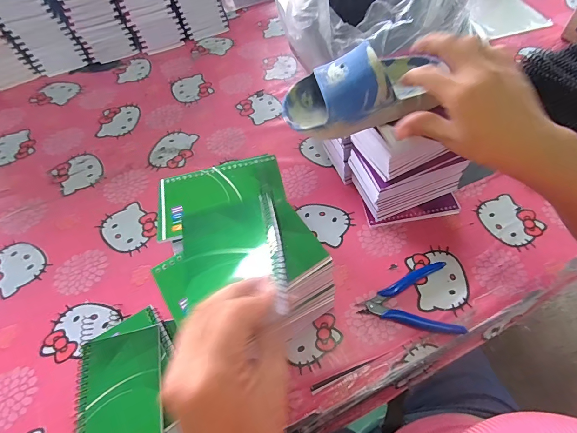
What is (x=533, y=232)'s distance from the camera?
418 mm

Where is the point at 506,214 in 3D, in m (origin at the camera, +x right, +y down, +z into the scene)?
(0.310, -0.002, 0.439)

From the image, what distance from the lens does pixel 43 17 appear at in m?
0.657

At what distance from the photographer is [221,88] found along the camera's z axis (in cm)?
66.2

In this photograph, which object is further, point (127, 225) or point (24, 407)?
point (127, 225)

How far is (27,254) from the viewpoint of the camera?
1.656 feet

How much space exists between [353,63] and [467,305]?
0.306 m

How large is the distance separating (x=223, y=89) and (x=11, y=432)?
57.6cm

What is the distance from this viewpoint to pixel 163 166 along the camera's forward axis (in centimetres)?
56.4

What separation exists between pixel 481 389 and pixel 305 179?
1.368 feet

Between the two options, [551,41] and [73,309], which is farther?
[551,41]

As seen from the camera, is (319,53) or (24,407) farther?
(319,53)

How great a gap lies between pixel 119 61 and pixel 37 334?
0.557m

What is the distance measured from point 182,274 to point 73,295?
0.899 feet

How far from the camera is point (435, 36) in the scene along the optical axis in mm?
273

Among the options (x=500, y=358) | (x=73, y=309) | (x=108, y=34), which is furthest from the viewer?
(x=500, y=358)

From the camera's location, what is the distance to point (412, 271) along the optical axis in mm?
413

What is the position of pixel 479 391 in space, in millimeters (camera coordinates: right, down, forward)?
(286, 261, 466)

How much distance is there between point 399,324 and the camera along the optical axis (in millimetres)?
378

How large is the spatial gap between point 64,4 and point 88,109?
0.188 meters

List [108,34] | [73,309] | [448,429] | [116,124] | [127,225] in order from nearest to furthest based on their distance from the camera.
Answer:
[448,429] → [73,309] → [127,225] → [116,124] → [108,34]

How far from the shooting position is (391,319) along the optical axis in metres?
0.382

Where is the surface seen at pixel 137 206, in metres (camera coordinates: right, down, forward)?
(-0.225, -0.016, 0.526)
